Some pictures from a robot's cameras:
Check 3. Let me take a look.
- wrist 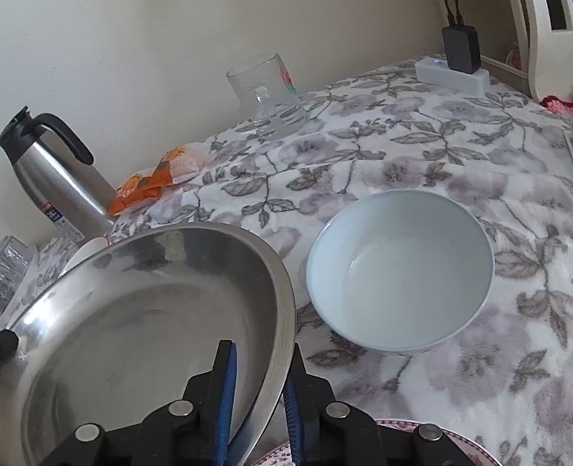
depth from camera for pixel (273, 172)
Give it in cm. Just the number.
36.9
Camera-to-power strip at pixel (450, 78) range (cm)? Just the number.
36.0
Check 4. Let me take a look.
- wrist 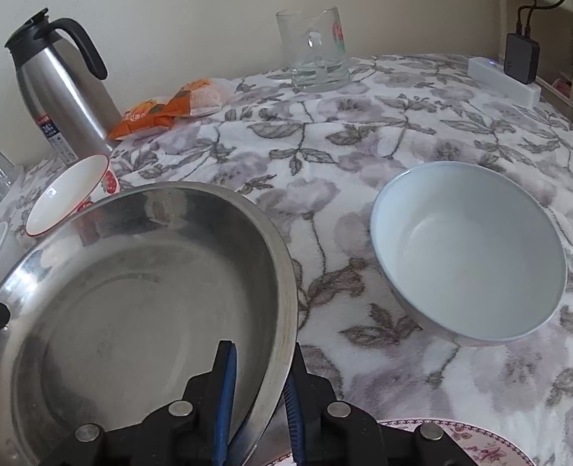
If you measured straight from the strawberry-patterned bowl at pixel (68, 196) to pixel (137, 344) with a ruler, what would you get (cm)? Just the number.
23.9
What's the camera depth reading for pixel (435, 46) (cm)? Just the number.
45.3
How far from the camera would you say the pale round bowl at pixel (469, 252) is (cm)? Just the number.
16.5
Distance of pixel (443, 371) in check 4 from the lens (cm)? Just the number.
14.1
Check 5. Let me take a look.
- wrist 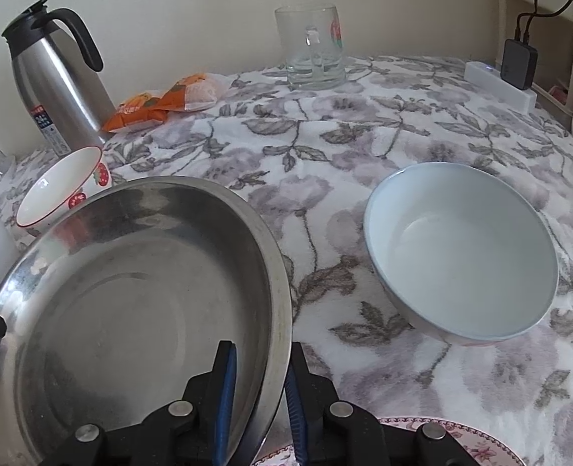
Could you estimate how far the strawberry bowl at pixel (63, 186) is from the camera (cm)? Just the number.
28.1
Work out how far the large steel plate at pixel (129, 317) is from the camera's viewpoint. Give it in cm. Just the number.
16.5
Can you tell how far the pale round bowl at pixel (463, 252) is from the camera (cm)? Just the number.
16.7
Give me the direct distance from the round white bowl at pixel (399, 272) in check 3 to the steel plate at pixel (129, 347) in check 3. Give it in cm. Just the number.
18.5
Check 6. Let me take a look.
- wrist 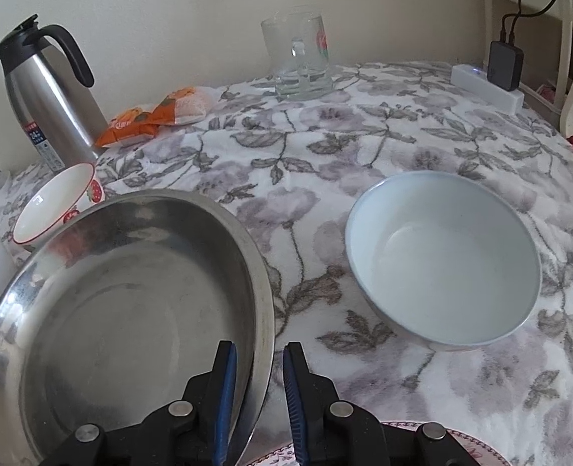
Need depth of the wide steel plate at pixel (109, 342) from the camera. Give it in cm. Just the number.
16.2
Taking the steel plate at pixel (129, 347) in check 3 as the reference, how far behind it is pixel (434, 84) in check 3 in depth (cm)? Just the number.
22.4
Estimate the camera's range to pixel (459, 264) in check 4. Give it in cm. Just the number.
16.3
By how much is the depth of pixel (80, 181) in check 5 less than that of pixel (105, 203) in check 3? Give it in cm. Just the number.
18.3
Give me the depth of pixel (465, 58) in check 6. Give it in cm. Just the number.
47.8
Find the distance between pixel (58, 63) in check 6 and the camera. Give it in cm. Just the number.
31.1
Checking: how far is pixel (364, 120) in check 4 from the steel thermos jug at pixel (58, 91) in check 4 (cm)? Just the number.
41.5
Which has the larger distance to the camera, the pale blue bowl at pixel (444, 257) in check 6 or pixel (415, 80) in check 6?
pixel (415, 80) in check 6
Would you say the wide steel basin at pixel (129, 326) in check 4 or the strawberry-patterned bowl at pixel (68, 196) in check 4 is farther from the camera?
strawberry-patterned bowl
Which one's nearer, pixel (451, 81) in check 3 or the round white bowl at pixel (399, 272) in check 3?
round white bowl at pixel (399, 272) in check 3
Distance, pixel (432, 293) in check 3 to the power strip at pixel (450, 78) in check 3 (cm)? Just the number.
35.1
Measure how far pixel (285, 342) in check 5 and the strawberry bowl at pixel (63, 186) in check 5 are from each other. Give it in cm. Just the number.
32.2
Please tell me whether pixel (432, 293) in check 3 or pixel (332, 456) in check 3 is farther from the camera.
pixel (432, 293) in check 3
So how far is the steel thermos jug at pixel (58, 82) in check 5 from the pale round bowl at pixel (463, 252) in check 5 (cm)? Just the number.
50.8
